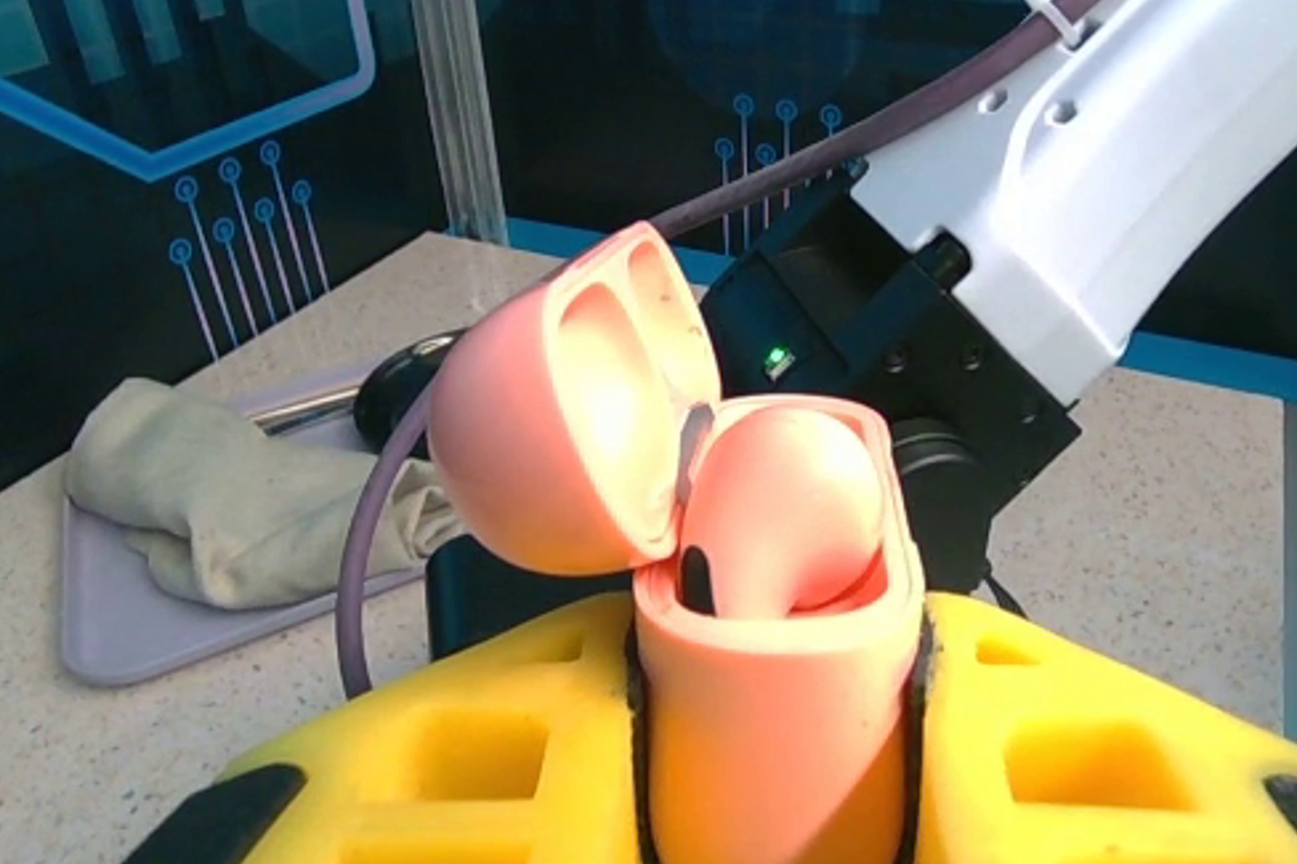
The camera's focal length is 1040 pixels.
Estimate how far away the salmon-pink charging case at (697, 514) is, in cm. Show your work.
True size ≈ 4.7 cm
Opposite edges: (558, 277), (894, 847)
Apparent size = √((894 - 558)² + (847 - 277)²) = 662 px
Depth = focal length · true size / apparent size = 1040 · 4.7 / 662 = 7.4 cm
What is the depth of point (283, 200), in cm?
78.0
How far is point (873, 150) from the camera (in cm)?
24.2
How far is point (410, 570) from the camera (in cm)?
53.2
